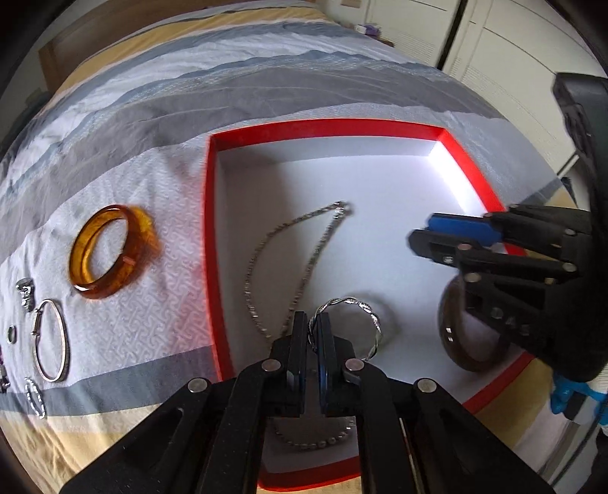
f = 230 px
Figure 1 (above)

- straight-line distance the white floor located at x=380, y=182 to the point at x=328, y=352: 14 cm
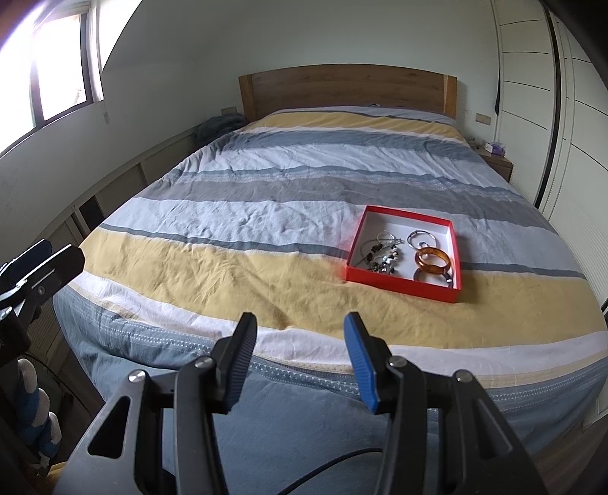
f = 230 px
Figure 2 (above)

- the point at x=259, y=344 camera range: 32 cm
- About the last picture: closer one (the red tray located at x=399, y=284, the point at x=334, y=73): the red tray located at x=399, y=284
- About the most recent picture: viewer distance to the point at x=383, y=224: 51 cm
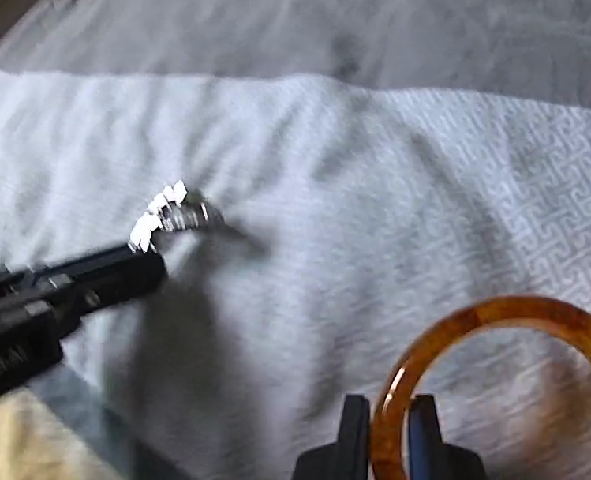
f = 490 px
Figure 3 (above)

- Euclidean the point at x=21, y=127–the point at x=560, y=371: 45 cm
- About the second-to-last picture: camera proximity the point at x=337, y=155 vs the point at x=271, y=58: the point at x=337, y=155
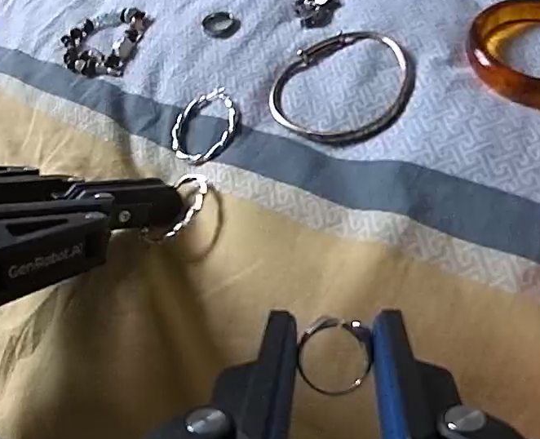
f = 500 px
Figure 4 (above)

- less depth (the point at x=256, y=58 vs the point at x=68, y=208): the point at x=68, y=208
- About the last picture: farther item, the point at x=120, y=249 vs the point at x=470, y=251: the point at x=120, y=249
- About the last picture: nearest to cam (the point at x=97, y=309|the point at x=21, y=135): the point at x=97, y=309
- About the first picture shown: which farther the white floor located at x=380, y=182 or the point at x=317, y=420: the white floor located at x=380, y=182
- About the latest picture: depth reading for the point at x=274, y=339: 11 cm
